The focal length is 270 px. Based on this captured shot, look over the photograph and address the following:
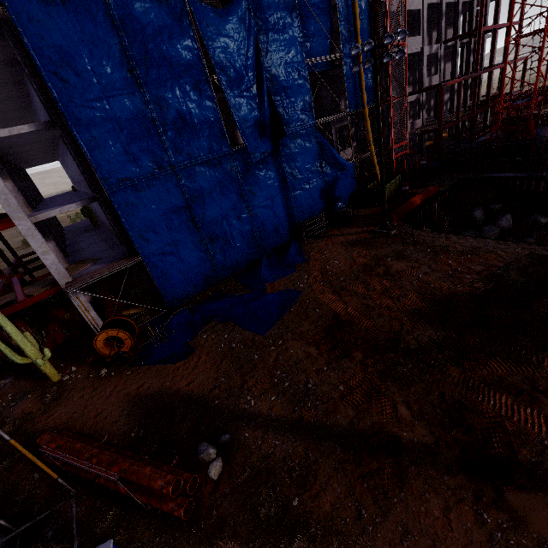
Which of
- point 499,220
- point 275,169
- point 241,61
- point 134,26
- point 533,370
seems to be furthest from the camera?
point 499,220

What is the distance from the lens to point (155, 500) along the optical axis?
7.82 m

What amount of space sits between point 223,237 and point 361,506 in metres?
15.9

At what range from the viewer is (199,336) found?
14906 millimetres

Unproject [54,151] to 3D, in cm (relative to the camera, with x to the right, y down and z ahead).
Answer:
(-1953, -1092, 2436)

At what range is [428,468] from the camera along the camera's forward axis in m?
7.44

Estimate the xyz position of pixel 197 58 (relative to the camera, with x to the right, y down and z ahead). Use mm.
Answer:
(-4324, -12151, 15461)

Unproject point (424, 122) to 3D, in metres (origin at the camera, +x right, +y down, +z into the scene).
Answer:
(18.41, -18.51, 33.56)

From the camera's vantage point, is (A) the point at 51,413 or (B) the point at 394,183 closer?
(A) the point at 51,413

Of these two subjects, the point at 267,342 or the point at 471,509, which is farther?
the point at 267,342

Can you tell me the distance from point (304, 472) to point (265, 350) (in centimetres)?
549

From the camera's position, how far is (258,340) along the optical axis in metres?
13.5

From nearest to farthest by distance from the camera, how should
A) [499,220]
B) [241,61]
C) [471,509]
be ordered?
[471,509] → [241,61] → [499,220]

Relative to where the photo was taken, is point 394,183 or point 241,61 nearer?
point 241,61

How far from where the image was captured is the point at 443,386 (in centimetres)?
927

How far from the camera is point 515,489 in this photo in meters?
6.61

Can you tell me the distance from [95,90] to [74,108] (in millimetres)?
1327

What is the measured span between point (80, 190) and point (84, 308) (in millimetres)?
17958

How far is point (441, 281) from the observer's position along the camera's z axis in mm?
13859

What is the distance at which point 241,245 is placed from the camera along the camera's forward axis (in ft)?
66.4

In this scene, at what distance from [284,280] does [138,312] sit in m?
10.4

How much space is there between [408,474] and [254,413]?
16.8ft

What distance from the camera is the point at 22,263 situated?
23.7m
